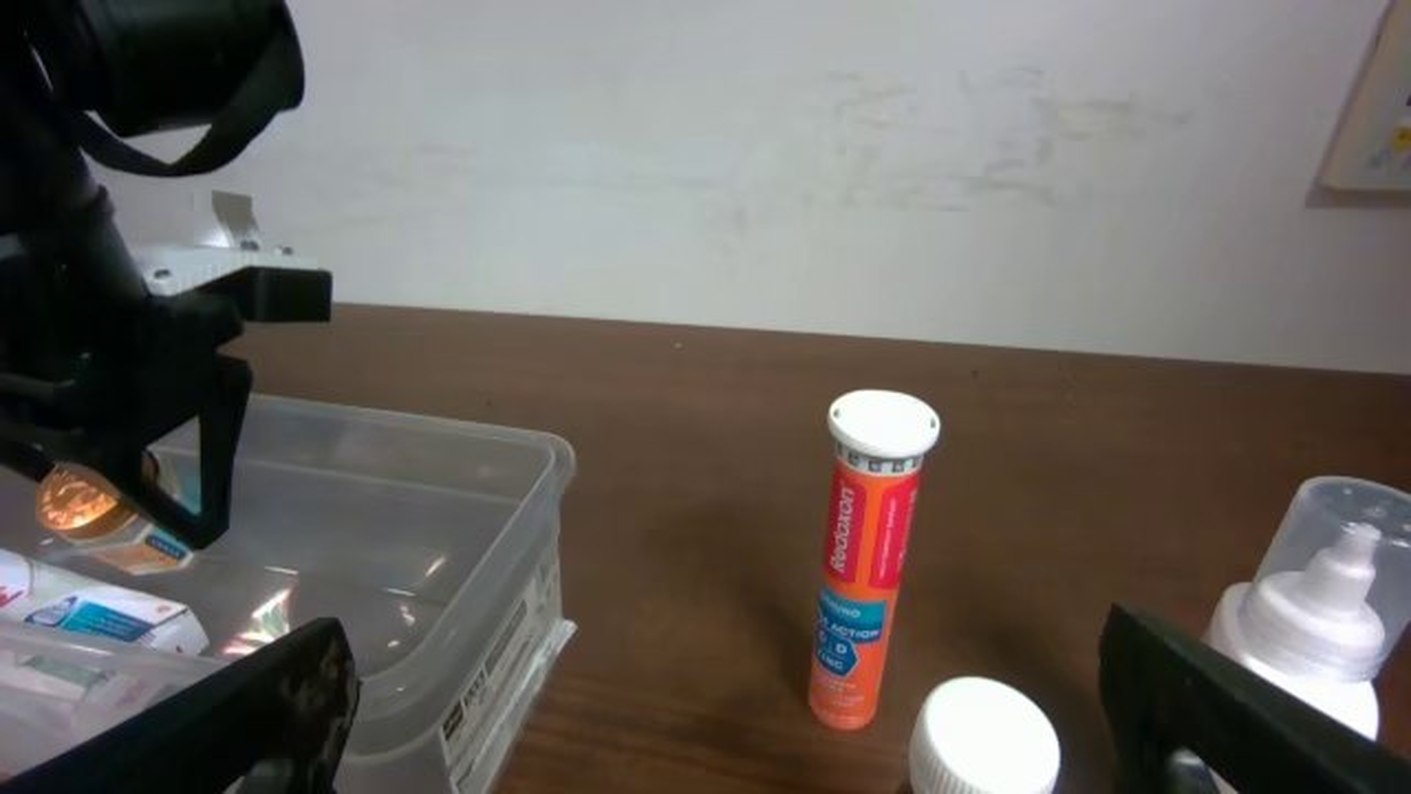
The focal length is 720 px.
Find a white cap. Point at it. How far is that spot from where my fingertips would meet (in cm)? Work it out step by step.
Where the fingertips would meet: pixel (697, 657), depth ≈ 9.5 cm
White cap: pixel (982, 737), depth ≈ 15.1 cm
Ahead = object depth − fingertip depth = 15.1 − 9.5 = 5.6 cm
Right of the fingertips ≈ 6.0 cm
Down from the fingertips ≈ 3.8 cm
Total distance = √(ahead² + right² + down²) = √(5.6² + 6.0² + 3.8²) = 9.0 cm
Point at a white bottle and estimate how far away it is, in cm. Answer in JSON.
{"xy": [1310, 620], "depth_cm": 18.1}
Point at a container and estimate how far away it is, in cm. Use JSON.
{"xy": [885, 426], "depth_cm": 22.0}
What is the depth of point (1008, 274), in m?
0.56
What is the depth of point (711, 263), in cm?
59.6
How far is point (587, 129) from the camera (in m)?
0.56
